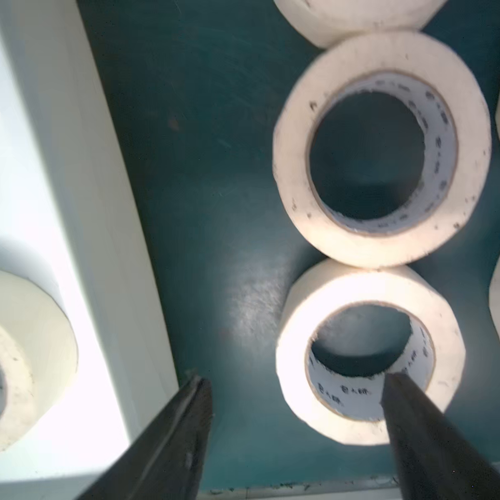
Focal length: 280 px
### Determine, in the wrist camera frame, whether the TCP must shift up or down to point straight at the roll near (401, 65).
up

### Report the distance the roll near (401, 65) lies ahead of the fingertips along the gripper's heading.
~10.3 centimetres

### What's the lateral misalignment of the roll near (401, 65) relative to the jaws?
right by 5.5 centimetres

